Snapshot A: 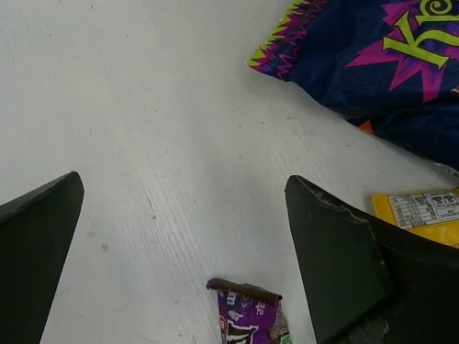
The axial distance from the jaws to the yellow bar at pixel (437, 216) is 3.1 cm.
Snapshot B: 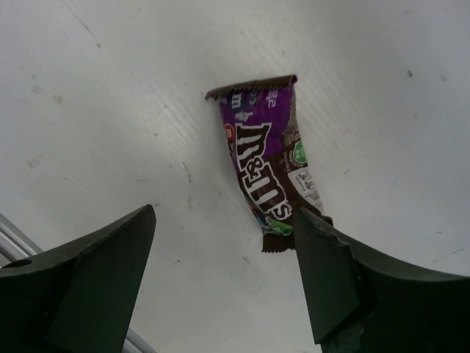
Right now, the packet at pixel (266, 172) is 5.0 cm from the gripper tips.
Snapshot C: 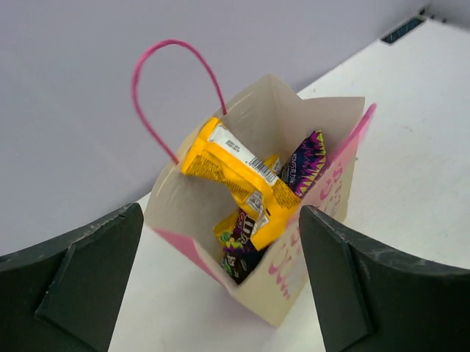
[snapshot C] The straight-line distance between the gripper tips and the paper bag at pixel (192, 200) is 17.3 cm.
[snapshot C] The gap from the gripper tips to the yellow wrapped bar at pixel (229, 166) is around 12.9 cm.
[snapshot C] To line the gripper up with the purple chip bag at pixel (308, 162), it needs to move 9.2 cm to the right.
